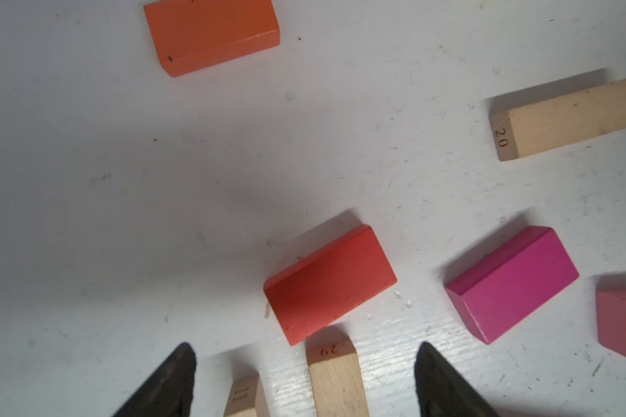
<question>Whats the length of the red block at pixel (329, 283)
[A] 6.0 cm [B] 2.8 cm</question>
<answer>[A] 6.0 cm</answer>
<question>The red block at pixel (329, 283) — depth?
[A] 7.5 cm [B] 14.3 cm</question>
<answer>[B] 14.3 cm</answer>
